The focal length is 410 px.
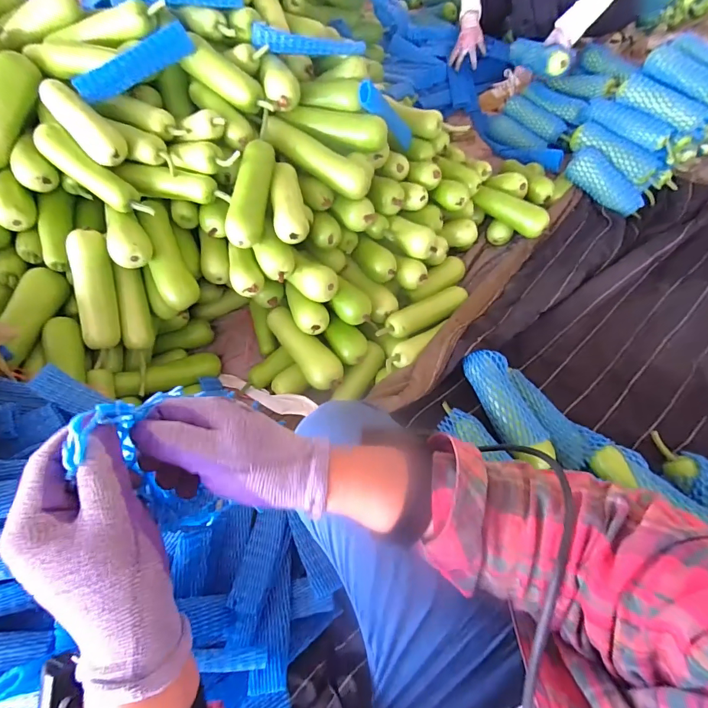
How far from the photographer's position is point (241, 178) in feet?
2.570

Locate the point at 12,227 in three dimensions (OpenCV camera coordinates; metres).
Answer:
(-0.640, -0.236, 0.760)

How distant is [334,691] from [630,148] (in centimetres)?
135.8

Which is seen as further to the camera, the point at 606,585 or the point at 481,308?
the point at 481,308

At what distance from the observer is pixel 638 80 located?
41.11 inches

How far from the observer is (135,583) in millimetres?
218

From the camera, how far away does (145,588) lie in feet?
0.726

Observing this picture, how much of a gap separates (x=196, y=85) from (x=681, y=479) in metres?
1.239

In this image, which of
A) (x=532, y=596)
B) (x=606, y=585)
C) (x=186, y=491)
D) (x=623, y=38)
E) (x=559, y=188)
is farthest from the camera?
(x=623, y=38)

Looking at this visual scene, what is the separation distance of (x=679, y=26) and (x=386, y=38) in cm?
113.9

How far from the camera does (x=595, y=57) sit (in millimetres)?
1239

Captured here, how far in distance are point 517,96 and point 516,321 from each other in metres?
0.870

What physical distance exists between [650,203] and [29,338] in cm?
148.2

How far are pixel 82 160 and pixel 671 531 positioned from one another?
0.974 m

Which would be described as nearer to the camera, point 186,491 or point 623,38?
point 186,491

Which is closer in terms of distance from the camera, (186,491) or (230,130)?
(186,491)

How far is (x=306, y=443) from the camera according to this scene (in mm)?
272

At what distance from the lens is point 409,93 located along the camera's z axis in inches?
49.35

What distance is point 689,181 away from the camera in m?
1.096

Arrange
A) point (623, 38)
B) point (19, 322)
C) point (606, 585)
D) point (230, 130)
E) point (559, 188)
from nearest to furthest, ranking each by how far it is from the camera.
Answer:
point (606, 585) < point (19, 322) < point (230, 130) < point (559, 188) < point (623, 38)

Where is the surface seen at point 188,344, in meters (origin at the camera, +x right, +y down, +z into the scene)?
(-0.398, -0.022, 0.976)

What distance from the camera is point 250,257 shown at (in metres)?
0.830

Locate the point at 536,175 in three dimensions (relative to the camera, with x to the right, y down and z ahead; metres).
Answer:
(0.473, -0.462, 1.053)
